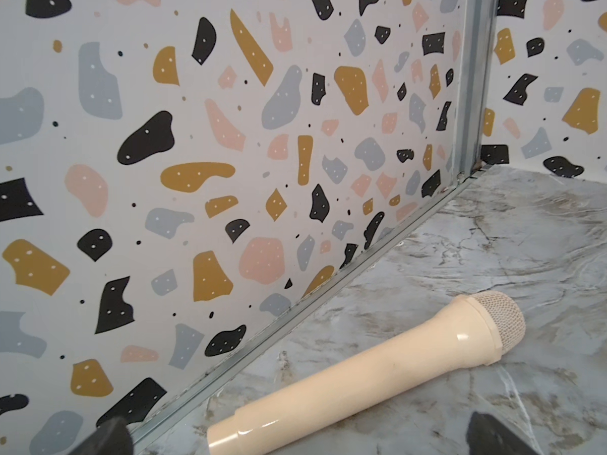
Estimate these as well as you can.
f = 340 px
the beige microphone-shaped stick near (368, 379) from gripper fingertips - 0.146 m
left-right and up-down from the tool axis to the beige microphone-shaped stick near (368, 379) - right: 0.044 m, down: 0.093 m
